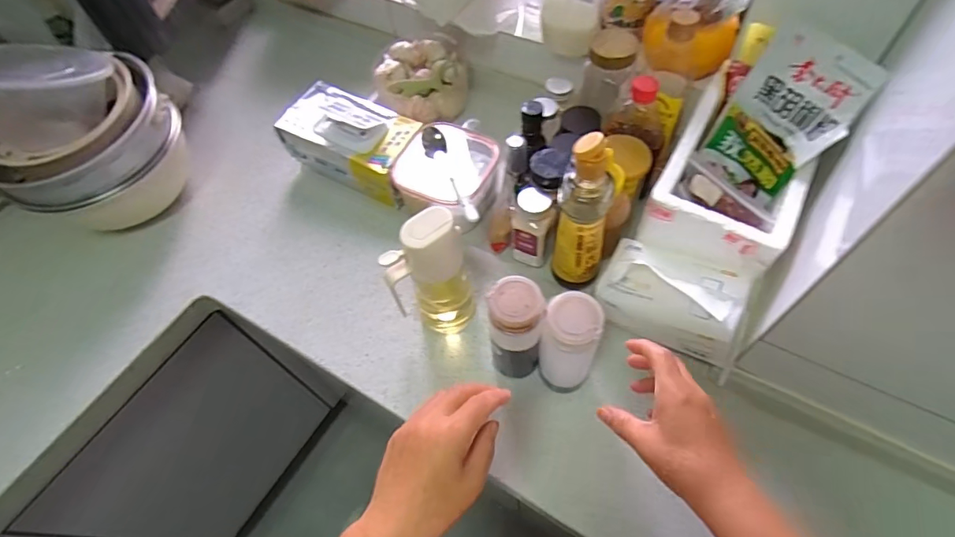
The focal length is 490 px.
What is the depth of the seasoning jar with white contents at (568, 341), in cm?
54.7
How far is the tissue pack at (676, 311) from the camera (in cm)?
58.8
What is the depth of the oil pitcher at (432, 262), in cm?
59.1
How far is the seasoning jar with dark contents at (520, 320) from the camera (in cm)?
56.2
